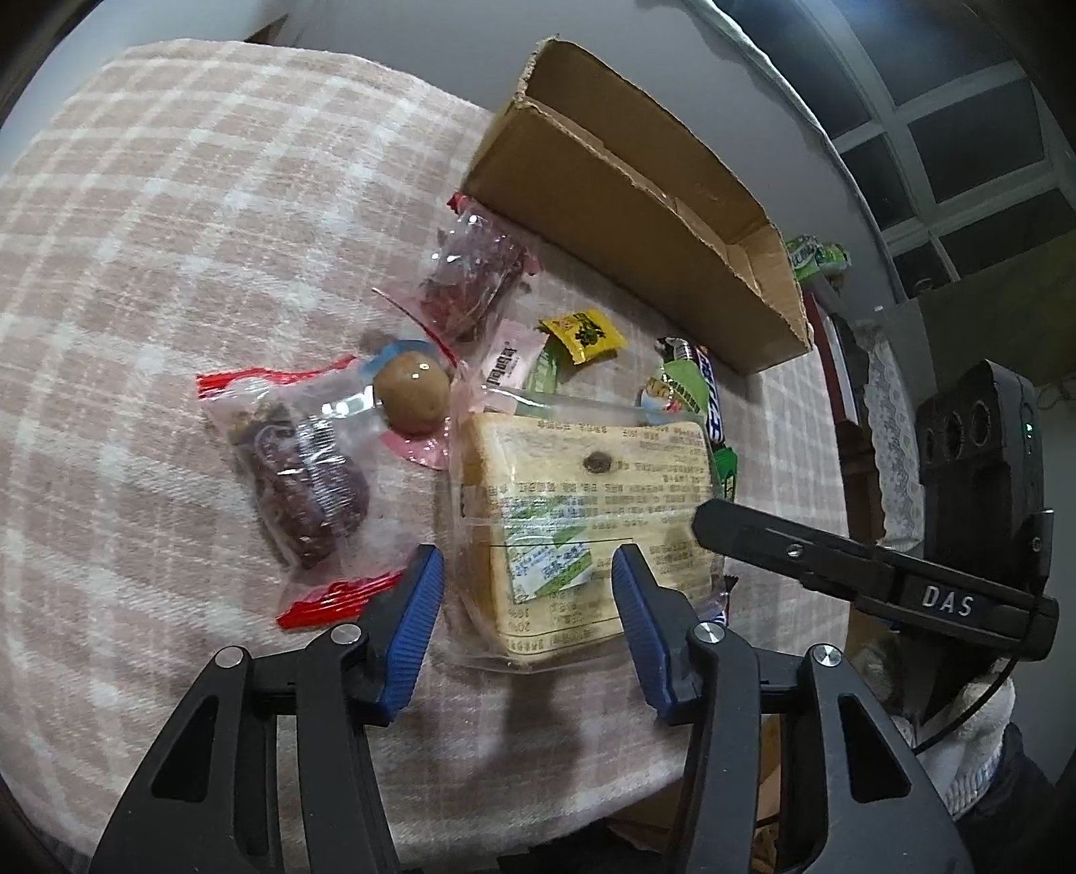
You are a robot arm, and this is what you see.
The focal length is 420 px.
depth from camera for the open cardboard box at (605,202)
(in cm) 16.8 cm
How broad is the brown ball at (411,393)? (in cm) 2.6 cm
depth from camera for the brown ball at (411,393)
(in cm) 13.5 cm
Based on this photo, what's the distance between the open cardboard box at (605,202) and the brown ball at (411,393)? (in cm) 12.7 cm
